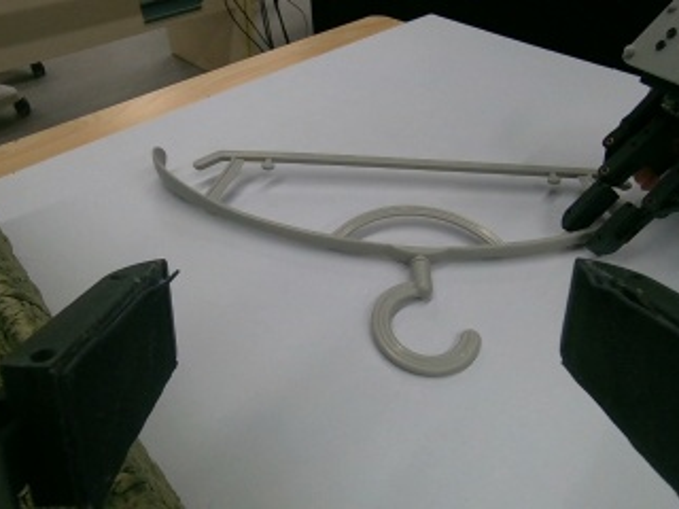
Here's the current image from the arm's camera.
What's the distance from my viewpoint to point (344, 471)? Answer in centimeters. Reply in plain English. Close to 21.6 cm.
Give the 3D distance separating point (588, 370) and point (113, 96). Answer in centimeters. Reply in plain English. 196.0 cm or so.
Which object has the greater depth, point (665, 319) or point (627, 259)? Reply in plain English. Point (627, 259) is farther.
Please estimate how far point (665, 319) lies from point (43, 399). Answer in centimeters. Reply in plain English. Straight line: 9.1 cm.
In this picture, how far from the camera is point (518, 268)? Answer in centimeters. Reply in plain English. Around 31.7 cm.
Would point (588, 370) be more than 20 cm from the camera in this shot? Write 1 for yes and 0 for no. 0
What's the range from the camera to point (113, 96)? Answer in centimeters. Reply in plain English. Around 170.8 cm.
